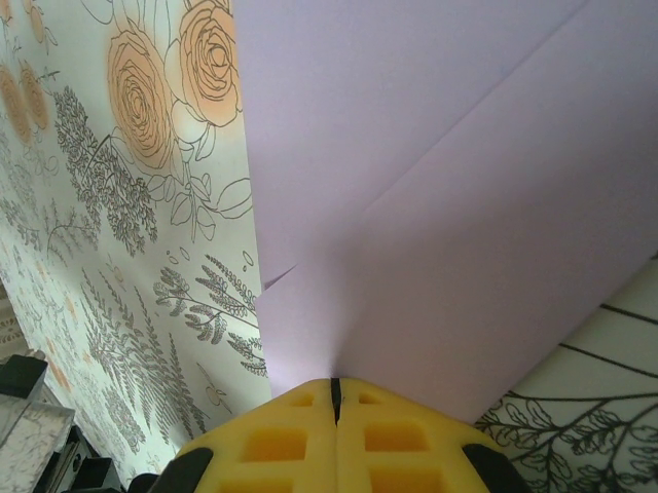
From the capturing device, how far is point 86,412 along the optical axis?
1.210 ft

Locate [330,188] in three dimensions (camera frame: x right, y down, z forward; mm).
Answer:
(0, -11, 78)

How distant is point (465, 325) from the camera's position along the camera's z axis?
66mm

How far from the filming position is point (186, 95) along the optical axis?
10.0 cm

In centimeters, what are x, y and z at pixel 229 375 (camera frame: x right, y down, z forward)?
(-3.4, 4.3, 13.4)

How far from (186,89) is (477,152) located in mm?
75

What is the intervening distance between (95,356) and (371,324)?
0.848ft

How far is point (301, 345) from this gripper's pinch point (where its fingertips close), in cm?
1.5

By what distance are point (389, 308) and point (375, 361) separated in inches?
0.54

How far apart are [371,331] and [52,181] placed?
0.662 feet

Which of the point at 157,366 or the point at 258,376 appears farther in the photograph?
the point at 157,366

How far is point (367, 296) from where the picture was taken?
80 millimetres

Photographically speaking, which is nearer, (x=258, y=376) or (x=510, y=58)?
(x=510, y=58)

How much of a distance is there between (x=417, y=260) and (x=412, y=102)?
26 mm

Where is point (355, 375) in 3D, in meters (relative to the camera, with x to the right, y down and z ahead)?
(0.005, 0.029, 0.089)

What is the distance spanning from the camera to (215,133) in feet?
0.316

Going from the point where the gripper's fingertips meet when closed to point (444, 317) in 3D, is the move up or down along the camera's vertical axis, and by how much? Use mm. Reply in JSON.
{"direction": "up", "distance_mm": 23}

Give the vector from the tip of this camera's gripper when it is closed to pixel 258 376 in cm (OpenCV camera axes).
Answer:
(-2.3, 0.4, 2.7)

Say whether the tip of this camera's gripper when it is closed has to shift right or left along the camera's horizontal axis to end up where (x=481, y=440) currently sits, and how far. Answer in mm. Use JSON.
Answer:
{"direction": "right", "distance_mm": 23}

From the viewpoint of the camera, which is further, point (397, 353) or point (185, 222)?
point (185, 222)

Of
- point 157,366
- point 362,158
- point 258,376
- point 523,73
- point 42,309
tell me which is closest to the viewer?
point 523,73

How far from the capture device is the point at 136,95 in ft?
0.383

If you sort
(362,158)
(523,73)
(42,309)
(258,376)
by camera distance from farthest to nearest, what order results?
(42,309), (258,376), (362,158), (523,73)

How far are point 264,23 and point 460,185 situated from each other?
1.91 inches

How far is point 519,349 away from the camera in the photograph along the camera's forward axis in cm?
6.1

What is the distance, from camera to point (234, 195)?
0.099 m

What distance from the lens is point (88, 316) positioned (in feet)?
0.799
